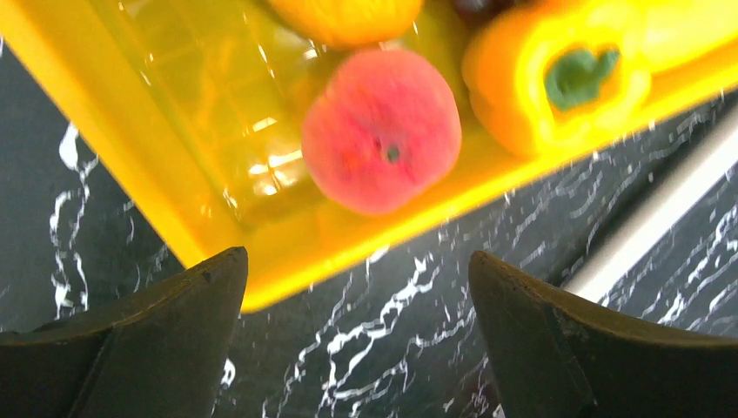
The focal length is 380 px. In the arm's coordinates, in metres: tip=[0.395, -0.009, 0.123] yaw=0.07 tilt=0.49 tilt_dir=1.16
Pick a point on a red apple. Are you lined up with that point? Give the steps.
Red apple: at (383, 125)
Going straight down, the gripper lands at: (319, 173)
Offset right in the picture ≈ 0.021 m
Offset up in the picture ≈ 0.044 m
Picture right, in the arm's axes = (cos(yaw), sin(yaw)) = (cos(0.07), sin(0.07)) = (0.998, 0.070)
Picture up, in the arm's axes = (-sin(yaw), cos(yaw)) = (-0.070, 0.998)
Move = offset right × picture right + offset up × picture up = 0.021 × (0.998, 0.070) + 0.044 × (-0.070, 0.998) = (0.018, 0.045) m
Target = tip + move = (0.395, -0.009) + (0.018, 0.045) = (0.413, 0.036) m
Distance to move = √(0.018² + 0.045²) = 0.048 m
Lined up (within 0.02 m)? 0.048 ≥ 0.02, so no
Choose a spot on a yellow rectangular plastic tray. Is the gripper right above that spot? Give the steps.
Yellow rectangular plastic tray: at (183, 80)
Going straight down, the gripper lands at: (319, 173)
Offset right in the picture ≈ -0.069 m
Offset up in the picture ≈ 0.059 m
Picture right, in the arm's axes = (cos(yaw), sin(yaw)) = (cos(0.07), sin(0.07)) = (0.998, 0.070)
Picture up, in the arm's axes = (-sin(yaw), cos(yaw)) = (-0.070, 0.998)
Move = offset right × picture right + offset up × picture up = -0.069 × (0.998, 0.070) + 0.059 × (-0.070, 0.998) = (-0.073, 0.054) m
Target = tip + move = (0.395, -0.009) + (-0.073, 0.054) = (0.322, 0.045) m
Distance to move = √((-0.073)² + 0.054²) = 0.091 m
Lined up (within 0.02 m)? 0.091 ≥ 0.02, so no
